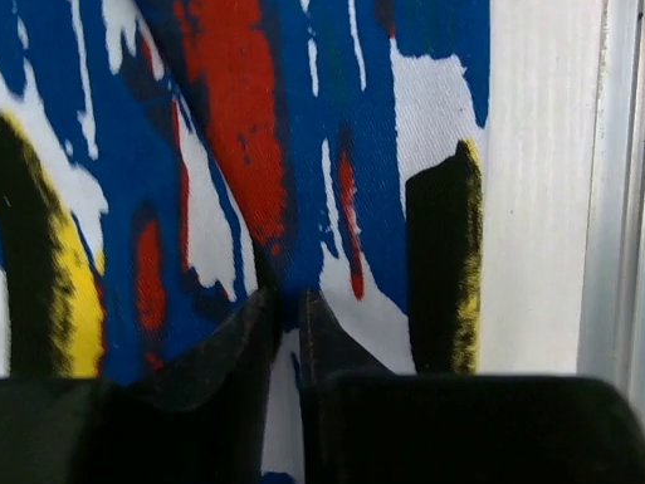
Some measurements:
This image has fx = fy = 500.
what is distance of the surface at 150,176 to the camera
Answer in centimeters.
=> roughly 13.8 centimeters
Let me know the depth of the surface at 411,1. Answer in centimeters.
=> roughly 14.0 centimeters
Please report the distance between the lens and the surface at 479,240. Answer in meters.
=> roughly 0.159 meters
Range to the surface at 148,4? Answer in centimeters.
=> roughly 13.0 centimeters
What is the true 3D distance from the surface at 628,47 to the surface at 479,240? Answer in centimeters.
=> roughly 8.0 centimeters
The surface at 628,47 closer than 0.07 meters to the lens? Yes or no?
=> no
